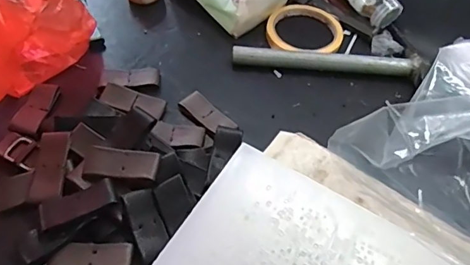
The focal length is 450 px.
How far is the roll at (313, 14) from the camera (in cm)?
55.9
